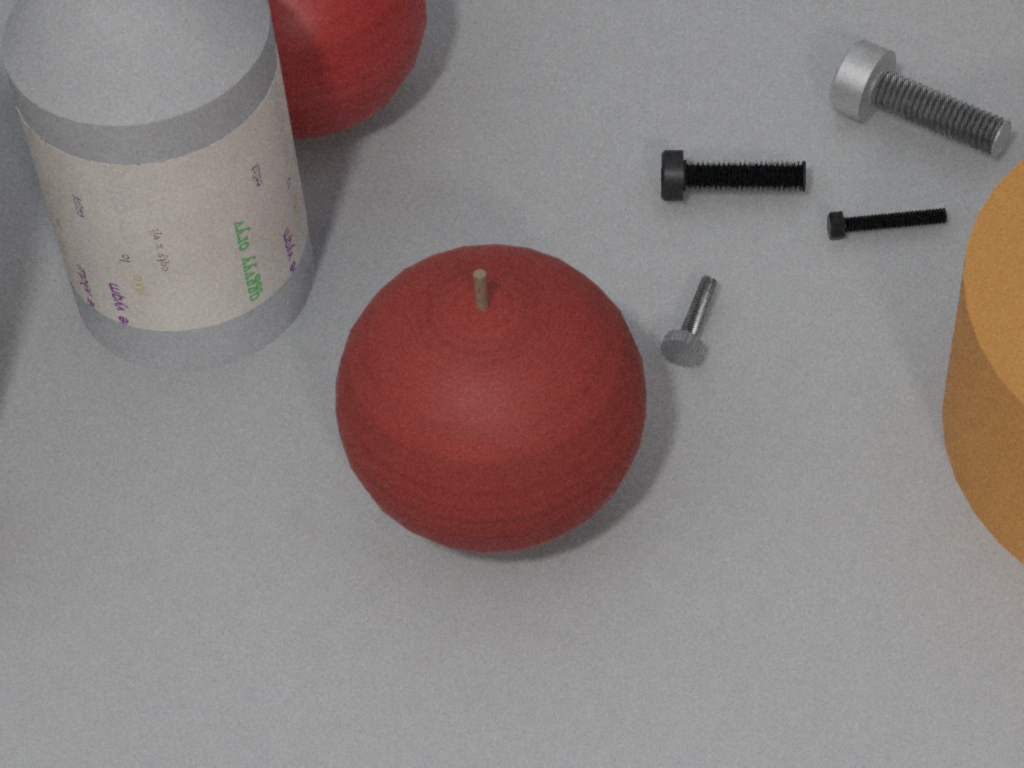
Distance of the bolt at pixel (x=907, y=99) from camera < 40 cm?
1) Yes 2) No
2) No
What's farther from the viewpoint: the spot at (x=494, y=550) or the spot at (x=681, y=160)?
1) the spot at (x=681, y=160) 2) the spot at (x=494, y=550)
1) the spot at (x=681, y=160)
Find out if the spot at (x=547, y=614) is farther than 20 cm from the camera
1) No 2) Yes
2) Yes
Depth estimate for the spot at (x=318, y=347), please.
1) 55.3 cm 2) 120.3 cm
1) 55.3 cm
